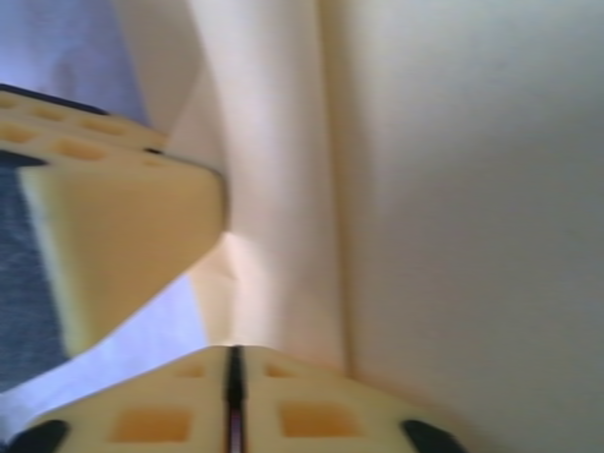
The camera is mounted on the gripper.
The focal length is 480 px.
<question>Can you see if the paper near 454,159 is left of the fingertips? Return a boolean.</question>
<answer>False</answer>
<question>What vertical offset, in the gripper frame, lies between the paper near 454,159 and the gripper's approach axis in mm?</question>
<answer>Up: 48 mm</answer>
